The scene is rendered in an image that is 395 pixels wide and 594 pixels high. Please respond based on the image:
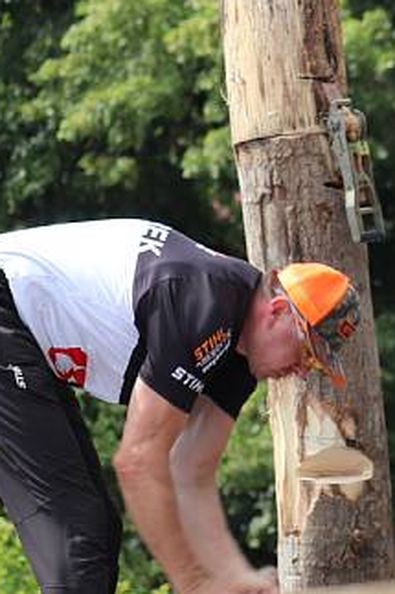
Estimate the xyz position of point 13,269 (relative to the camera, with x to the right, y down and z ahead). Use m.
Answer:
(-0.44, -0.07, 9.19)

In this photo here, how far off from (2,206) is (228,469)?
18.6 feet

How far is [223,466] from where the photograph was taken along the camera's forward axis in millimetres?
28575

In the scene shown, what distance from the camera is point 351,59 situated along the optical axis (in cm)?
2836

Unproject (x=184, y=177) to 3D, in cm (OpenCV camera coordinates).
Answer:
(-10, -96, 3113)

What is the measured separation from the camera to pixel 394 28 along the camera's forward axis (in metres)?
30.2

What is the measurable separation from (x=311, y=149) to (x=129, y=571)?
59.8 feet

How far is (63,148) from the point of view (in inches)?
1305

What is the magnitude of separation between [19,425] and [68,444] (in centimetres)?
13

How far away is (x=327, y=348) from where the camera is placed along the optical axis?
8.95 metres

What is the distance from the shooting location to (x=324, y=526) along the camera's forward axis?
1232 centimetres

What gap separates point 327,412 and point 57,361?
11.0ft

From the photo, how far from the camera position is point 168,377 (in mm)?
8470

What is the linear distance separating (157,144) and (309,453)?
66.2 ft

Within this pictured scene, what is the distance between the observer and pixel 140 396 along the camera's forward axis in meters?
8.52

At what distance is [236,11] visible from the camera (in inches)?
491

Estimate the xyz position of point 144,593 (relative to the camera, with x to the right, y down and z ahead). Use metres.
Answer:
(-0.41, 2.27, 29.68)

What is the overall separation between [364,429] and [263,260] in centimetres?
65
